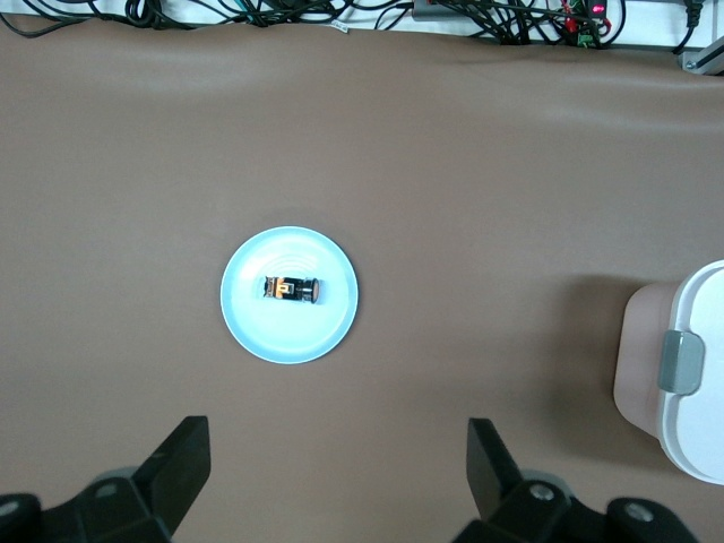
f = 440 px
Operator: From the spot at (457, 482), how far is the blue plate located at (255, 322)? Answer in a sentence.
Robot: It's about 353 mm.
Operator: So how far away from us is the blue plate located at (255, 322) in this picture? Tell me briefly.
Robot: Roughly 602 mm from the viewpoint.
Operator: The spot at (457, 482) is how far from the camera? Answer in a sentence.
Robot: I'd say 597 mm.
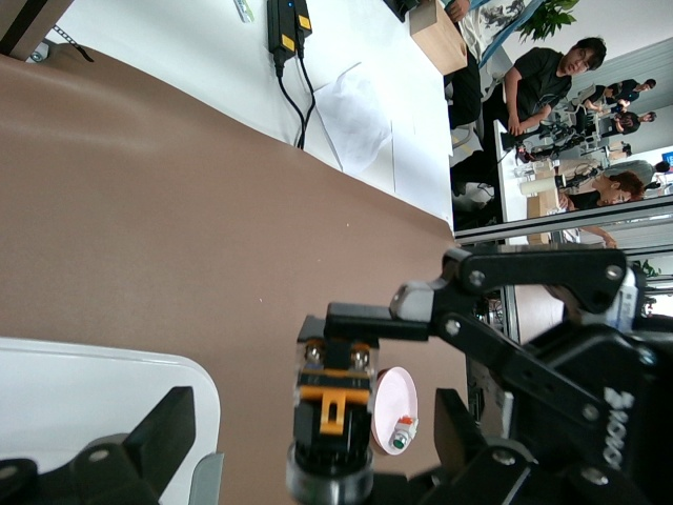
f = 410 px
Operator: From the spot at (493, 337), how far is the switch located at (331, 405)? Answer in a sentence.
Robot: It's about 72 mm.
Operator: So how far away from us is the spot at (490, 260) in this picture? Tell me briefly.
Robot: Roughly 169 mm from the viewpoint.
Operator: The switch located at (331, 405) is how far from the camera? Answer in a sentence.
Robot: I'd say 149 mm.
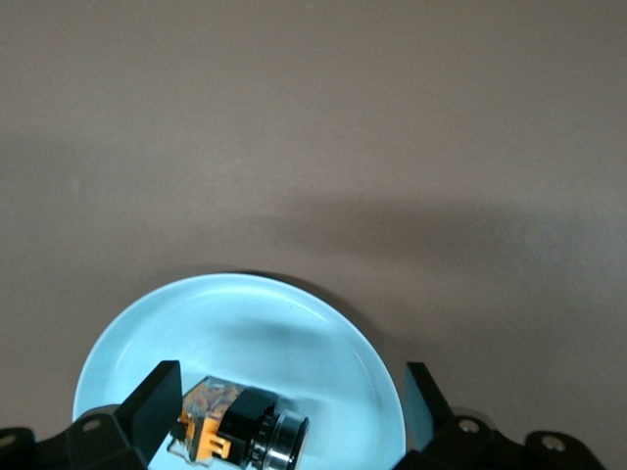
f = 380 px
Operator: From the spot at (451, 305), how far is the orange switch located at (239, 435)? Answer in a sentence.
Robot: It's about 130 mm.
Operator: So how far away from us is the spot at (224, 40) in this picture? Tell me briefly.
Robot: Roughly 208 mm from the viewpoint.
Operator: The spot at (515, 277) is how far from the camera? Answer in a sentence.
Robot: I'd say 206 mm.
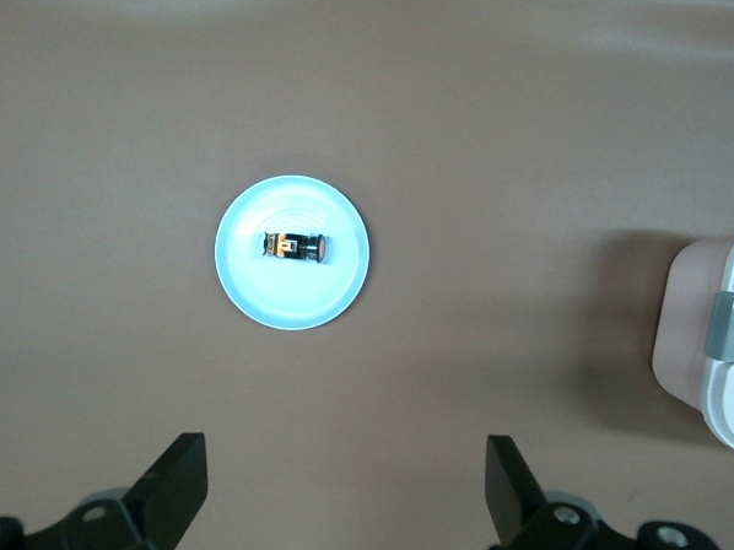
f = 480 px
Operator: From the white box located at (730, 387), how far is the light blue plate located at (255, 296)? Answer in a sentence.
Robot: It's about 507 mm.
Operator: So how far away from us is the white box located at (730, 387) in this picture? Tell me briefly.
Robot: Roughly 432 mm from the viewpoint.
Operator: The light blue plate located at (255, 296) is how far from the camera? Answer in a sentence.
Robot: I'd say 589 mm.
